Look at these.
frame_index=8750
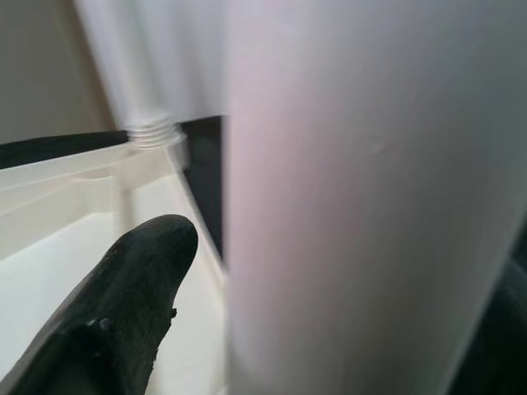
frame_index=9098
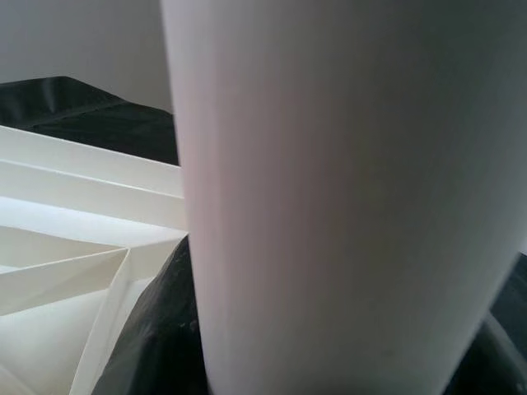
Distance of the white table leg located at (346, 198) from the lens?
4.8 cm
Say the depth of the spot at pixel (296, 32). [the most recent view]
4.2 cm
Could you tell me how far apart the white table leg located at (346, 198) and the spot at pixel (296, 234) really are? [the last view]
1.0 cm
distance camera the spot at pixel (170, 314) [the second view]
6.2 cm
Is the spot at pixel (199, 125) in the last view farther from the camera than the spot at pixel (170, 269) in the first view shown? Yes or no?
No
